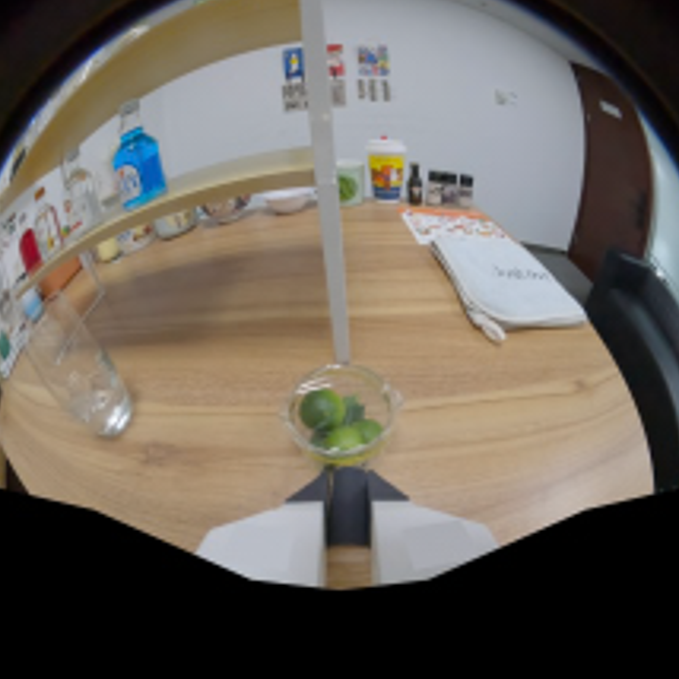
camera to the yellow-and-white tub seen at column 388, row 169 distance pls -> About 48.3 centimeters.
If I drew a straight line from the yellow-and-white tub seen at column 388, row 169 to the blue-liquid bottle seen at column 138, row 163, how long would it be? -> About 48.9 centimeters.
Need depth of the white vertical post seen at column 328, row 176 from the camera. -> About 12.9 centimeters.
Tell me how far into the scene the blue-liquid bottle seen at column 138, row 163 sits, measured from the camera. -> About 12.1 centimeters.
Who is nearer to the camera, the spot at pixel column 563, row 341 or the spot at pixel column 112, row 375? -> The spot at pixel column 112, row 375.
